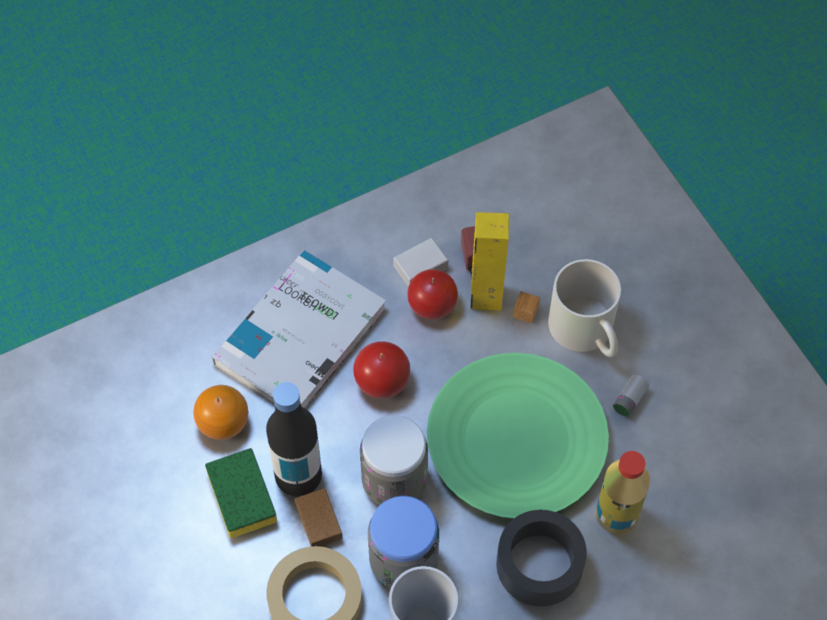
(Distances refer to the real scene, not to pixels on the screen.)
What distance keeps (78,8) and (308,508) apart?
1.731 m

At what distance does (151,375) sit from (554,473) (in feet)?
1.759

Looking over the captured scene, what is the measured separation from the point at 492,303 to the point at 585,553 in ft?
1.227

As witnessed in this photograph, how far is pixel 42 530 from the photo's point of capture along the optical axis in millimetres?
2003

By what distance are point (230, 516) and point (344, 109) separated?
1434 mm

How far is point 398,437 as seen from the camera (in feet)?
6.378

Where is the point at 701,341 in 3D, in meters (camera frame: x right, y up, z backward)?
(0.379, -0.042, -2.133)

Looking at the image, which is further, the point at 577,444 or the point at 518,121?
the point at 518,121

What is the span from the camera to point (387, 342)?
6.782 ft

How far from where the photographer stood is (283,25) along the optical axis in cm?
335.8

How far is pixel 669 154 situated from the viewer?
3.204 metres

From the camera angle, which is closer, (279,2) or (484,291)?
(484,291)

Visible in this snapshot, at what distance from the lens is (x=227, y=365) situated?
208.7cm

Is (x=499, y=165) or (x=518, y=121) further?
(x=518, y=121)

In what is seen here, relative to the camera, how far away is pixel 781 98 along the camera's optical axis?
3.270 m

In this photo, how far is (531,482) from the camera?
6.665 ft

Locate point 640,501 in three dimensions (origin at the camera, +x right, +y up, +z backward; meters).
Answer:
(0.270, -0.228, -1.926)
